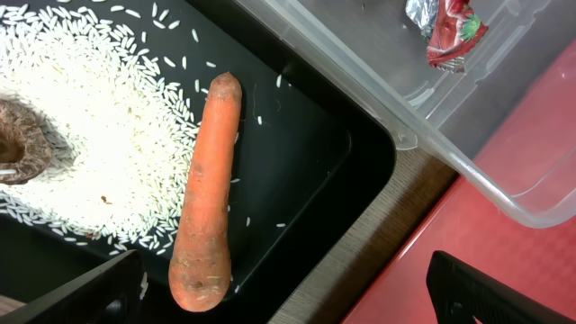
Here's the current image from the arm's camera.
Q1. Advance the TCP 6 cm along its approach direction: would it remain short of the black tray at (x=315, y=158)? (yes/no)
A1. Yes.

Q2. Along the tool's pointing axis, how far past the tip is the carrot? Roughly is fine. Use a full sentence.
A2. To be level with the carrot, the gripper must still advance 5 cm.

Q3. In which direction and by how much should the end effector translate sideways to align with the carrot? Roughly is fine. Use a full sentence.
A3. For the fingers to line up with the carrot, the hand should shift 5 cm left.

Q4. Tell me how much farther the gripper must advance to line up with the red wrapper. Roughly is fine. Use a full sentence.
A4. Depth-wise, along the approach, the red wrapper lies in front of the fingers by 10 cm.

